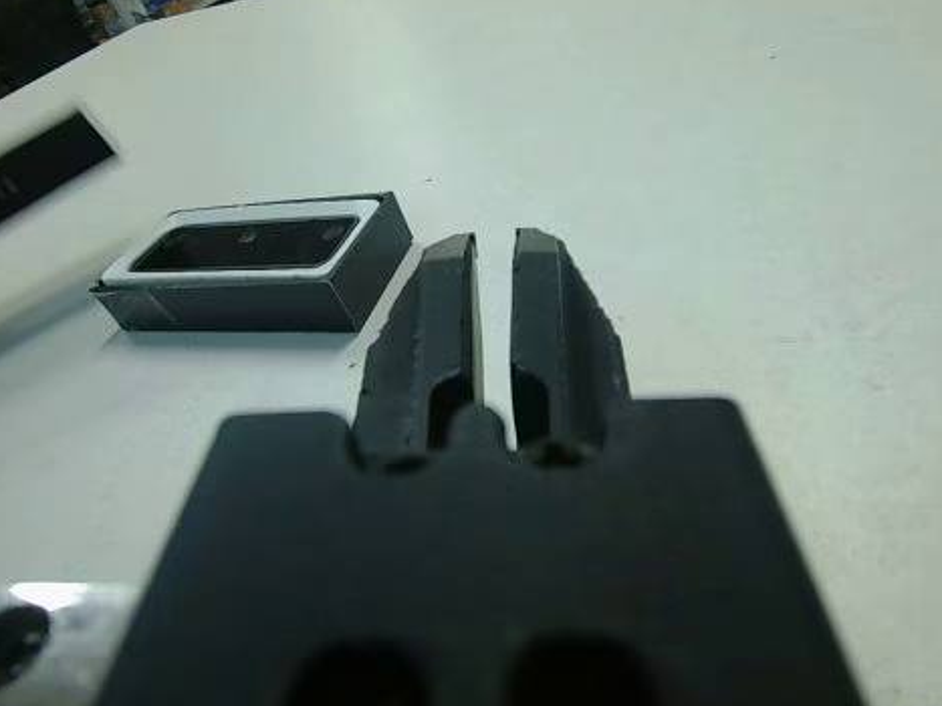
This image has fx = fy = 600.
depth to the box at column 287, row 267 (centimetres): 18.7
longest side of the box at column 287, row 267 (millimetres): 108
